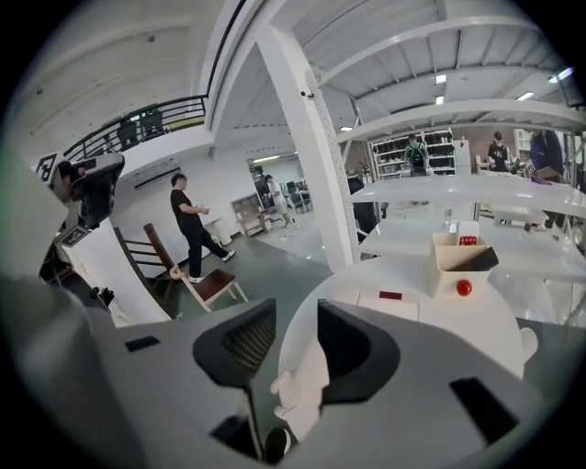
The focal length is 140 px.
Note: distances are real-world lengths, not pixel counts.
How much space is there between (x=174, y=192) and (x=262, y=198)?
331.5 cm

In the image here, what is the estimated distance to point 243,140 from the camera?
132.30 inches

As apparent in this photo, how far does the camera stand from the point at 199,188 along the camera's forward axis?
3.44 metres

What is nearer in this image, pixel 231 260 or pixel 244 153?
pixel 231 260

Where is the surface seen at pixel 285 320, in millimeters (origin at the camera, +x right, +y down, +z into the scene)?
(-73, 779, 1145)

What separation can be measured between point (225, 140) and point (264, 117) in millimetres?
1044

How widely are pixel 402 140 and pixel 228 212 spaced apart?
624.4 centimetres

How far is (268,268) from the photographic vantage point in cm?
207.0

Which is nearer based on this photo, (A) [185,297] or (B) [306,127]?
(B) [306,127]

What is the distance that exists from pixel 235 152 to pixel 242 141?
0.57 m

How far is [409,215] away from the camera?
7.753ft

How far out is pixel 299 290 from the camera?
1462 millimetres

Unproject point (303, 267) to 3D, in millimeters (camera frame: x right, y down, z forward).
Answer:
(143, 444, 1855)

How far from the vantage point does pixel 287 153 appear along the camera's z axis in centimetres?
540.1

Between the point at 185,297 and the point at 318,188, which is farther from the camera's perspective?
the point at 185,297

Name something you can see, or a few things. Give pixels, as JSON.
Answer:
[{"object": "coiled cord", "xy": [280, 380]}, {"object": "red ball", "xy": [465, 287]}, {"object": "small open box", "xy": [458, 256]}]

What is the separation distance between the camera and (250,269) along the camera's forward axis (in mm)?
2171

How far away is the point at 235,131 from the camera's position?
2.66 metres
